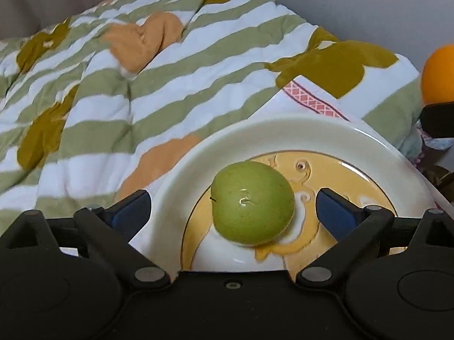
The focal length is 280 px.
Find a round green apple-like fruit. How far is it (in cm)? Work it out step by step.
Position in the image: (252, 202)
Edges: (211, 207), (295, 199)
Span in pixels = sqrt((295 - 211)^2 + (207 - 199)^2) = 84 px
Real span ≈ 5.1 cm
Depth = focal length * real span / span in pixels = 280 * 5.1 / 84 = 17.0 cm
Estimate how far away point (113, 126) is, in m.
0.490
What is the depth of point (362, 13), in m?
0.691
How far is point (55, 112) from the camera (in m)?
0.542
